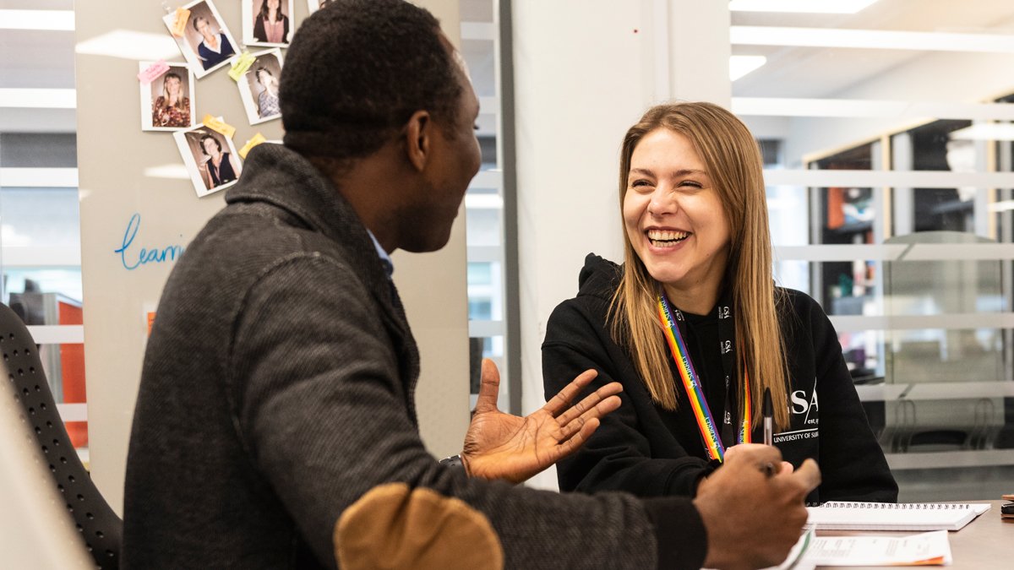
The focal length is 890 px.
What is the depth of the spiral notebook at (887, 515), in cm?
147.8
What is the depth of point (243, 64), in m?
2.540
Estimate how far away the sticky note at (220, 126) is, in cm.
252.7
